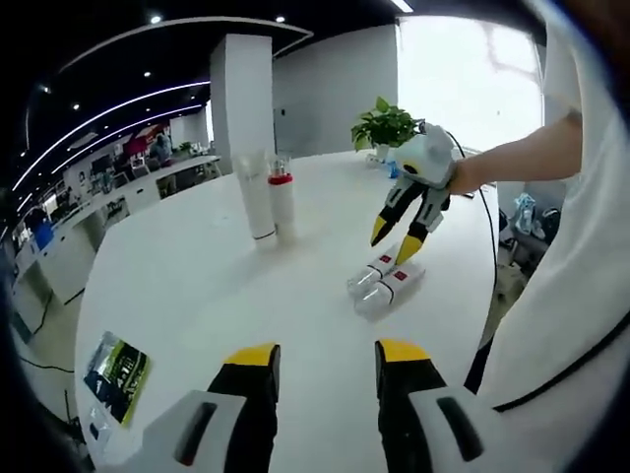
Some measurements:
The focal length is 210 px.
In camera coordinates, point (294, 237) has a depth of 16.0 inches.
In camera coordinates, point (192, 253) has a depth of 14.6 inches.
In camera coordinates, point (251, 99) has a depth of 81.0 inches.
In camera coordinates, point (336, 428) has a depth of 5.4 inches.
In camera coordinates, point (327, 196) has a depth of 24.0 inches.
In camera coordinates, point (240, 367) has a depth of 3.0 inches.
